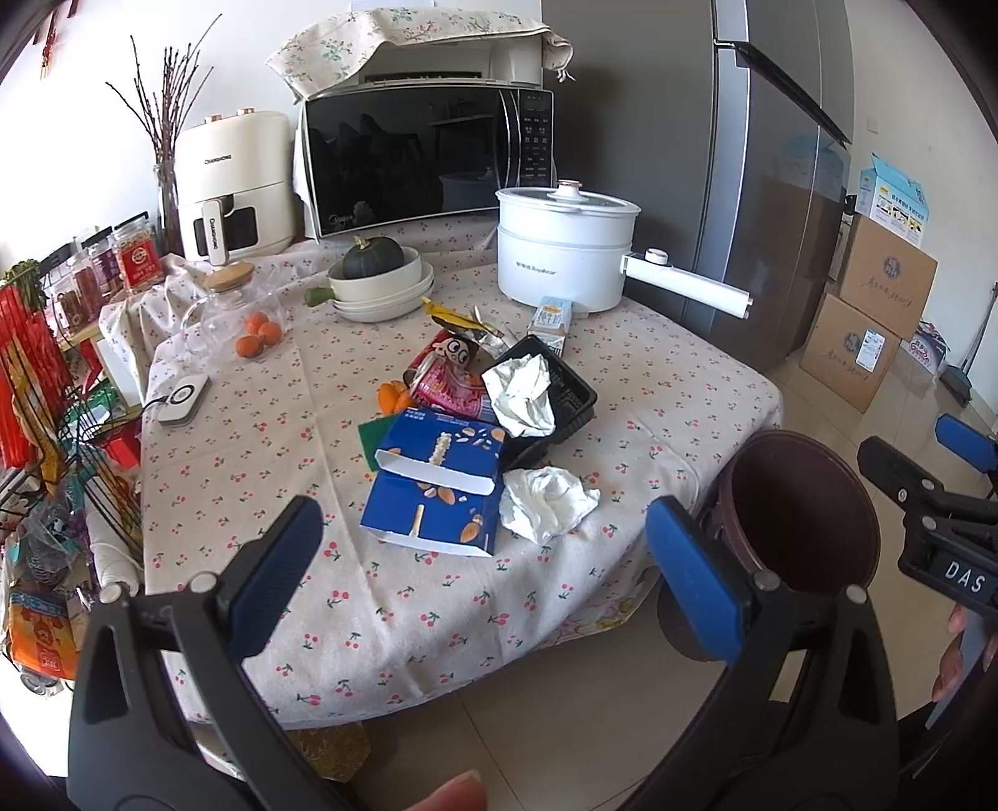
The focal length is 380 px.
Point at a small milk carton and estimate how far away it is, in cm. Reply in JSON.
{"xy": [552, 324], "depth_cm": 47.9}
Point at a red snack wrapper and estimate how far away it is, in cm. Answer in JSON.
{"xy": [448, 374], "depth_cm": 33.8}
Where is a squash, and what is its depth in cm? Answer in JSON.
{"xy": [373, 257], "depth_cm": 53.4}
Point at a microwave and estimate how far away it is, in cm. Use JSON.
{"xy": [425, 156], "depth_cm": 55.7}
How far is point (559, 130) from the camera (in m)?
0.80
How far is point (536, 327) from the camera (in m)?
0.47
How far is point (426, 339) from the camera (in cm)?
51.7
